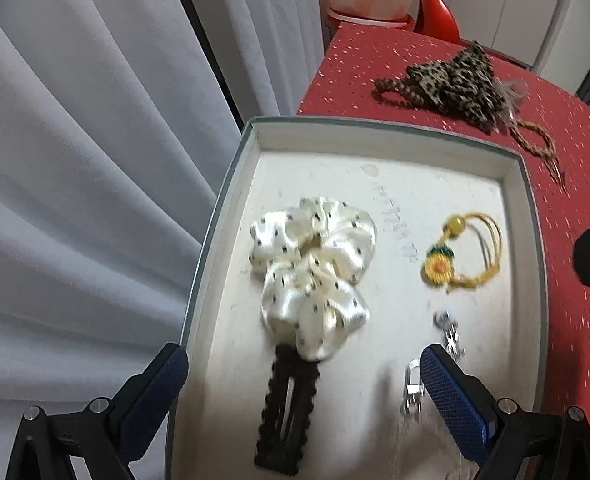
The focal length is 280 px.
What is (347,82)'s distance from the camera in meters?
0.257

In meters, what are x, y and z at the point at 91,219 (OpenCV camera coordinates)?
(-0.205, -0.025, 0.229)

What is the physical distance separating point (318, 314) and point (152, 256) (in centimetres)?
28.4

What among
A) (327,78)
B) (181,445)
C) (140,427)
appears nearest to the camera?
(140,427)

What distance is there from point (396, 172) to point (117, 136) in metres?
0.268

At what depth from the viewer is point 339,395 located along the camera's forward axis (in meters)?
0.144

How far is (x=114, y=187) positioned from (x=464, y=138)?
29.8 centimetres

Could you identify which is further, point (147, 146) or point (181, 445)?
point (147, 146)

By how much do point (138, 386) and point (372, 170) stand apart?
19.5 cm

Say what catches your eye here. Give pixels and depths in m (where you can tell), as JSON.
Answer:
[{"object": "yellow sunflower hair tie", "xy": [459, 259]}, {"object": "cream polka-dot scrunchie", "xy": [313, 267], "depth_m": 0.138}, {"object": "black scalloped clip", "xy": [287, 414], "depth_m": 0.140}, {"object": "silver clasp", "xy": [414, 391], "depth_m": 0.137}, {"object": "shallow white box", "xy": [227, 208], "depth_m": 0.182}]

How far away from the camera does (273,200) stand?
0.203 metres

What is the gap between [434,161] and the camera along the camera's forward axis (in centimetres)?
19.1

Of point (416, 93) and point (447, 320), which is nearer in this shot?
point (447, 320)

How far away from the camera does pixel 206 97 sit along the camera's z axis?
34.4 centimetres

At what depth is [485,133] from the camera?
20.9 cm

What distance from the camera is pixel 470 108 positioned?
0.664 ft

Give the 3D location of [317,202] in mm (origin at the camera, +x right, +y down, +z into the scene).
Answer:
(13, -23, 171)

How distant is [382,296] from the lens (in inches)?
6.44
